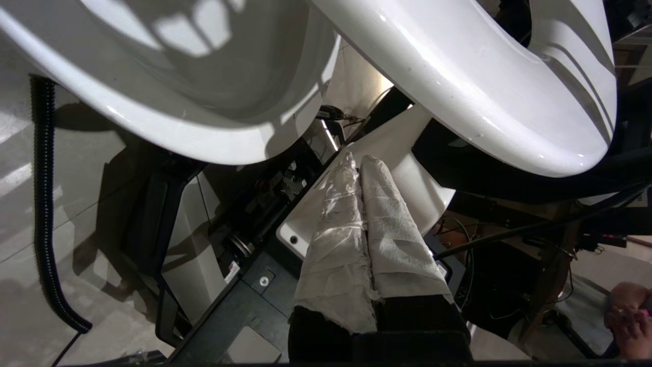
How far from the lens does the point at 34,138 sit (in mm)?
508

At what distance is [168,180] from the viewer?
19.22 inches

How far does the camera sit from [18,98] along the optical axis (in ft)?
1.58

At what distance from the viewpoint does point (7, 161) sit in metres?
0.49

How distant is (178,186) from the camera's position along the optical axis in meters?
0.48
